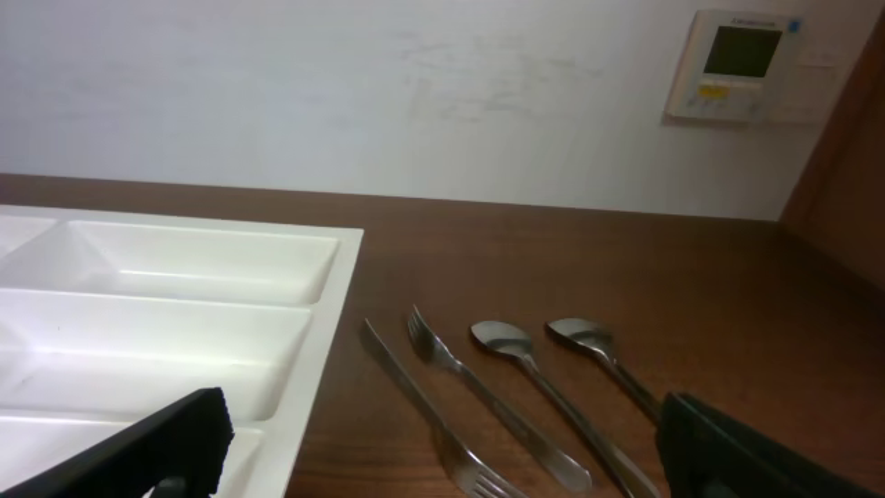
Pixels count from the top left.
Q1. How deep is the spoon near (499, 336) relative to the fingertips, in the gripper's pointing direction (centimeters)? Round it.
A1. ~24 centimeters

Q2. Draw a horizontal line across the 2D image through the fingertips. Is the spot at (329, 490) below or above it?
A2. Below

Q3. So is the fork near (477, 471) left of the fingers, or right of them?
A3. Right

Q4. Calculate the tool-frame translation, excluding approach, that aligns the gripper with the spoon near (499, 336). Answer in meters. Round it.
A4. 0.05 meters to the right / 0.16 meters down

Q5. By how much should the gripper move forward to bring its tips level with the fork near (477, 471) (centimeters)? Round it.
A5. ~12 centimeters

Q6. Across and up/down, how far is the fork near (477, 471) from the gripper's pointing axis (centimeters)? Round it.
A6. 2 centimeters to the right / 17 centimeters down

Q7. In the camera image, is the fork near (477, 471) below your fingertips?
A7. Yes

